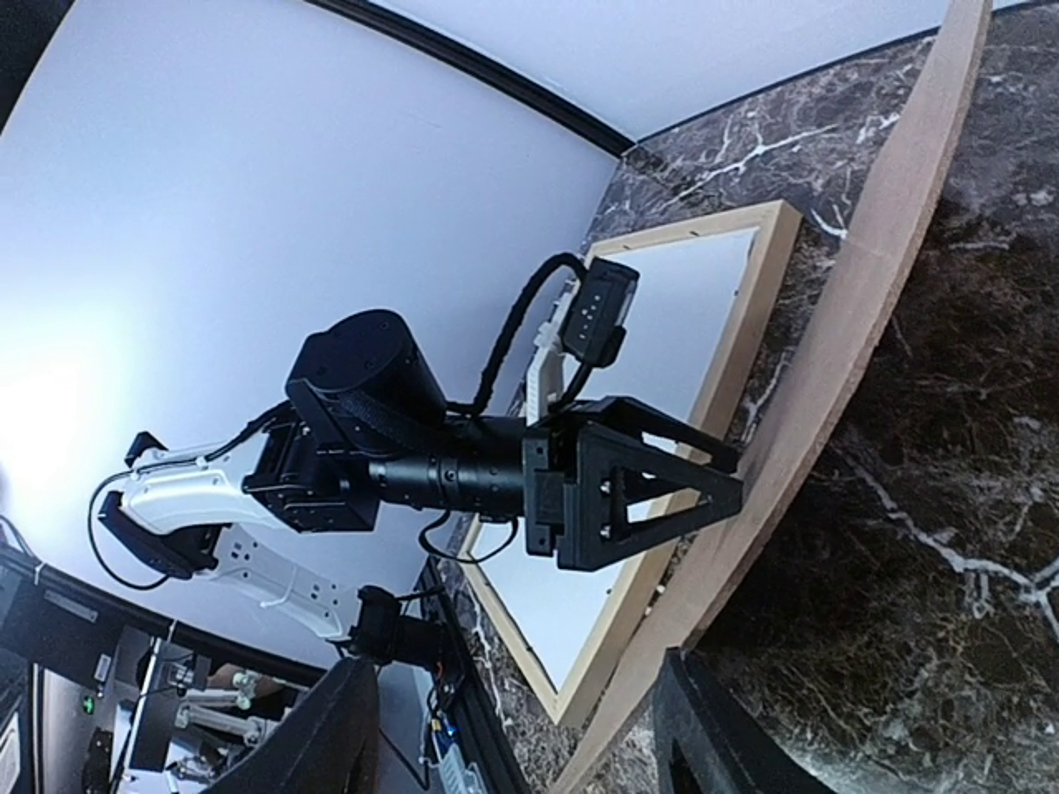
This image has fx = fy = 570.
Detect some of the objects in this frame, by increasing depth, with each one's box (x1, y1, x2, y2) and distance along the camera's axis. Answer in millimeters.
1. wooden plank: [462, 202, 801, 726], 391 mm
2. wooden framed whiteboard: [460, 202, 801, 726], 453 mm

